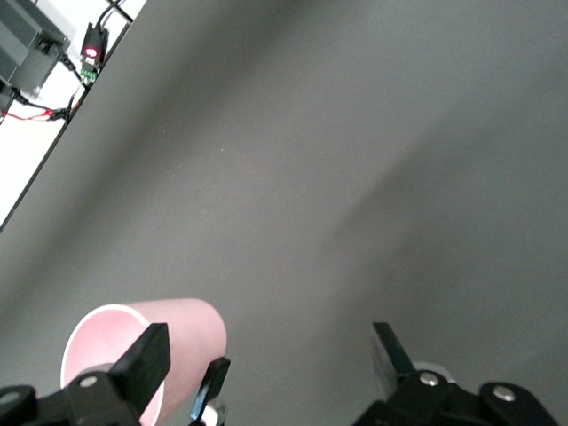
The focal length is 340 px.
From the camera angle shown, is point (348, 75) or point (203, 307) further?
point (348, 75)

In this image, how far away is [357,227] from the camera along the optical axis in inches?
21.77

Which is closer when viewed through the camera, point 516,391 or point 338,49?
point 516,391

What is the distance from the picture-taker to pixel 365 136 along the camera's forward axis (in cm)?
52.1

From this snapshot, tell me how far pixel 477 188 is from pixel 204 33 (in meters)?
0.481

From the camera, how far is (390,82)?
1.637ft

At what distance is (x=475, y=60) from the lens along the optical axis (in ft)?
1.551

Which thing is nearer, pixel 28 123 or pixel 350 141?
pixel 350 141

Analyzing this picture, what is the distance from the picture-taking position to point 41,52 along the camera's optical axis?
1.853 feet

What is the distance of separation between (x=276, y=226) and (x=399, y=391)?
0.480 metres

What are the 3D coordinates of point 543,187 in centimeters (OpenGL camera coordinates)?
(37.0, 3.8, -48.9)

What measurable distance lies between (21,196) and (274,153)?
1.699 feet

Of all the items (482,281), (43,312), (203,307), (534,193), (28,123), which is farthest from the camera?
(43,312)

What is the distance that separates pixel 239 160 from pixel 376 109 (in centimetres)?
23.0

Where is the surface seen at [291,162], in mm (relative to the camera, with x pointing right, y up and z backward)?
(8, 82, -551)

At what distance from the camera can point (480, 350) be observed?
55.4 centimetres

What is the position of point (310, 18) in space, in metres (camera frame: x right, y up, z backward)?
(0.035, 0.288, -0.501)

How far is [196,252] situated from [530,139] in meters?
0.552

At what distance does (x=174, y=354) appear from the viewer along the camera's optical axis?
7.11 inches

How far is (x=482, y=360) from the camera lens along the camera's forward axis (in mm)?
557

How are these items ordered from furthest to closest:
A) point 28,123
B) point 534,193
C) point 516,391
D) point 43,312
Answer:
point 43,312 → point 28,123 → point 534,193 → point 516,391

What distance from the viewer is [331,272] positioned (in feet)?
1.892

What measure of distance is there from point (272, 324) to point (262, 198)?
23.0cm
